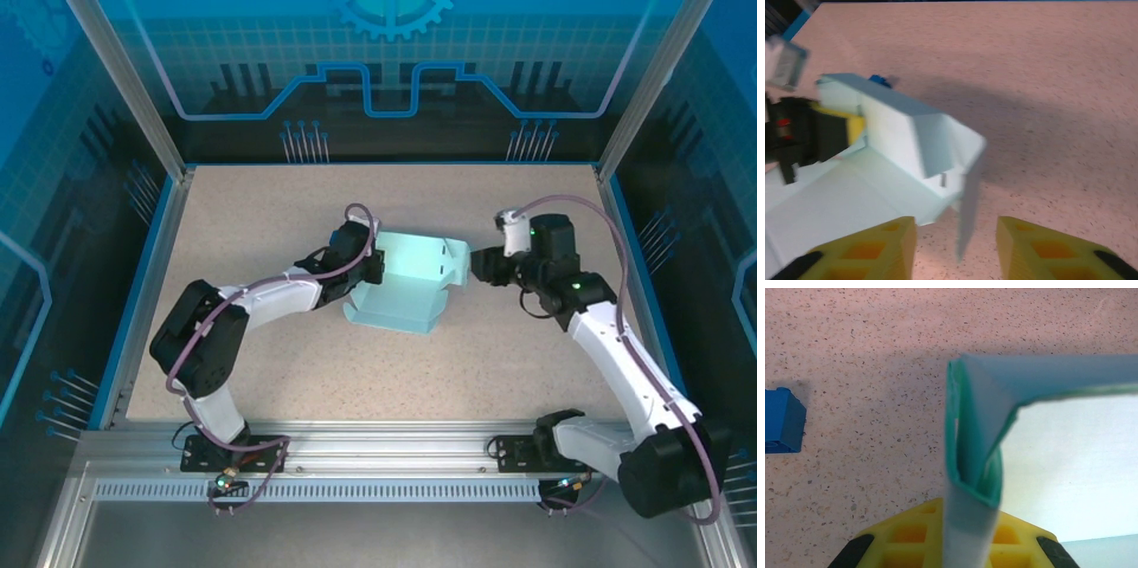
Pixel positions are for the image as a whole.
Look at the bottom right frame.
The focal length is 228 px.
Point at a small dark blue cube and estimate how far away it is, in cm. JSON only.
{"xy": [782, 428], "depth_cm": 15.4}
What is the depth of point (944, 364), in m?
0.234
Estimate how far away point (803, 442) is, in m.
0.182
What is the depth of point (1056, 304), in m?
0.303
